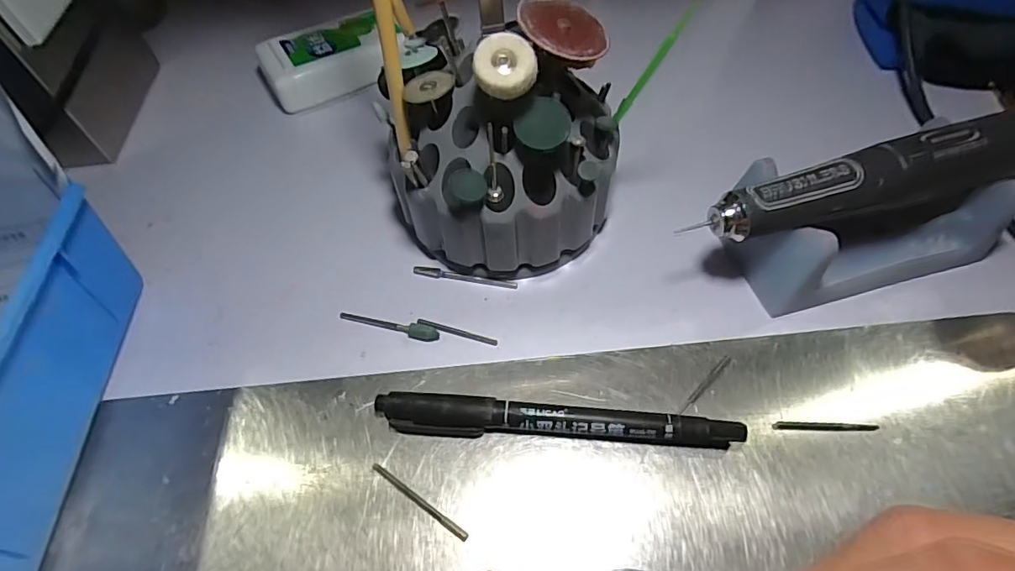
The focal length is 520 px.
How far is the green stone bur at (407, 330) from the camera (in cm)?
23.1
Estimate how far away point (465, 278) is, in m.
0.243
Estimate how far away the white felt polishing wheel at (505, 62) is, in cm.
18.1
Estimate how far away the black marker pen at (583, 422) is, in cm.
19.9
